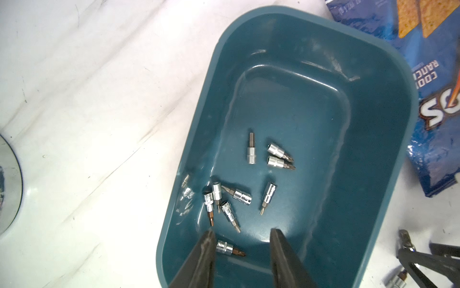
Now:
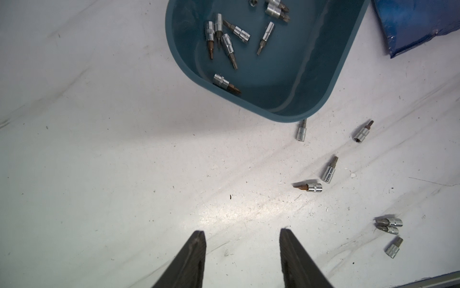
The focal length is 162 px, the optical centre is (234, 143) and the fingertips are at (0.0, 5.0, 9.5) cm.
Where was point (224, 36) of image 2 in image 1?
[224, 206]
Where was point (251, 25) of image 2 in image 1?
[252, 180]
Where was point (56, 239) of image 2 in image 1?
out of view
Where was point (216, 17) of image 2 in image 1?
[214, 188]
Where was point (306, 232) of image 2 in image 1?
out of view
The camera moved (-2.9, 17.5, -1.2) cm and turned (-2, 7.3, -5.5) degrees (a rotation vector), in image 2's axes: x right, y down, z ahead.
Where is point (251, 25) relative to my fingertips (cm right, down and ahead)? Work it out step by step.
Same point in image 1: (252, 180)
Lens distortion: small
Corrected for the turn = (252, 180) rotated by (2, -7.3, 5.5) degrees = (228, 174)
Disparity in y = 174 − 25 = 149 px
Pixels from centre = 174 − 143 = 31 px
Depth = (focal length × move down − pixels from centre × move ahead) / disparity = (162 × 17.5 − 31 × (-1.2)) / 149 = (2835 − (-37.2)) / 149 = 2872.2 / 149 = 19.3 cm
Right of the camera ≈ 2.0 cm
Down from the camera ≈ -13.3 cm
Offset = (right, down, depth) − fingertips = (2.0, -13.3, 19.3) − (0.0, 5.0, 9.5) = (2.0, -18.3, 9.8) cm
Would the fingertips close on that exact spot? no
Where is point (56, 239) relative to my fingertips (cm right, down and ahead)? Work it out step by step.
Same point in image 1: out of view, so can't triangulate
Depth ≈ 19.8 cm
Right of the camera ≈ -22.0 cm
Down from the camera ≈ 11.0 cm
Offset = (right, down, depth) − fingertips = (-22.0, 11.0, 19.8) − (0.0, 5.0, 9.5) = (-22.0, 6.0, 10.3) cm
Would the fingertips close on that exact spot? no
